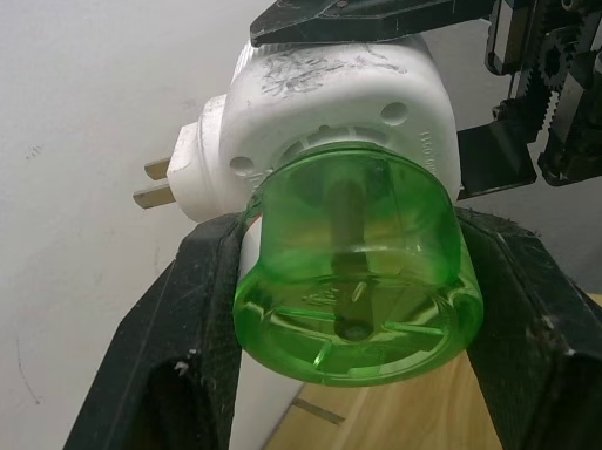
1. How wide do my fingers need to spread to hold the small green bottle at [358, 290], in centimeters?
3.5cm
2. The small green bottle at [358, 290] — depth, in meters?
0.068m
